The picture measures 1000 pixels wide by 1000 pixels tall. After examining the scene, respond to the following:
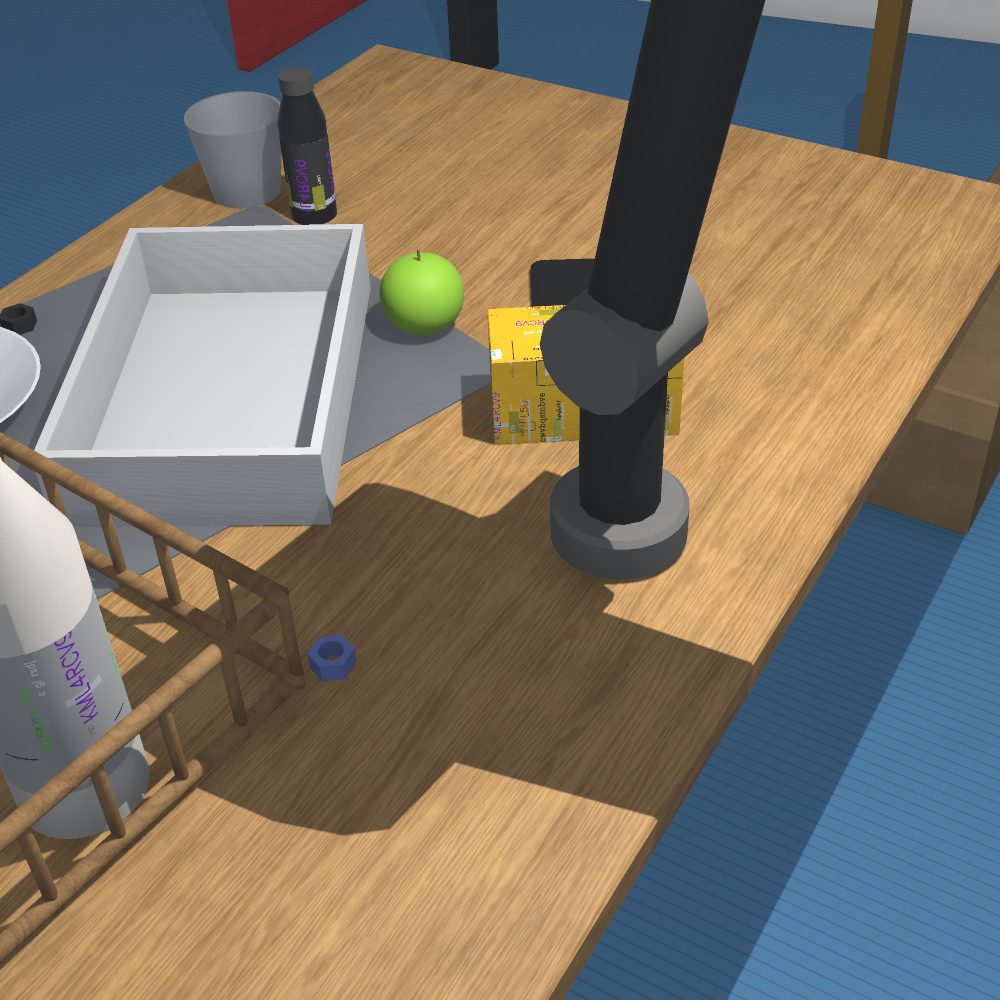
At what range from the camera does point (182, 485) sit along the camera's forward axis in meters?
0.960

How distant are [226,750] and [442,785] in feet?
0.423

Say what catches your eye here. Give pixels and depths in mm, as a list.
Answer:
- cup (241, 156): 1278 mm

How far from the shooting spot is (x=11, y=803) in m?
0.811

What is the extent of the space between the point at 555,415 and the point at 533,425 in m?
0.018

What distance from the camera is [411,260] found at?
3.678ft

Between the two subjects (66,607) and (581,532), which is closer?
(66,607)

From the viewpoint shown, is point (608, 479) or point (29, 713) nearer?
point (29, 713)

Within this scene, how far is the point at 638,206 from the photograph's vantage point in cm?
75.6

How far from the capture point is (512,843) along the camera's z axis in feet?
2.554

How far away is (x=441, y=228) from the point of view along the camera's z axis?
128.3 centimetres

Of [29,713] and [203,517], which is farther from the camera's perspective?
[203,517]

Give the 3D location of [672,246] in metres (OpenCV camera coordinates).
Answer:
(0.095, -0.140, 0.773)

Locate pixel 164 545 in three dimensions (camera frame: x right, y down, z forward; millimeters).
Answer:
(-209, 28, 874)

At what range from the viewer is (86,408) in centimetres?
103.7

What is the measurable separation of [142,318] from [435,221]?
28.7 centimetres

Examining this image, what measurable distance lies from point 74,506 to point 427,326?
31.5 cm

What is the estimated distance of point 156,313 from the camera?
1.185 meters
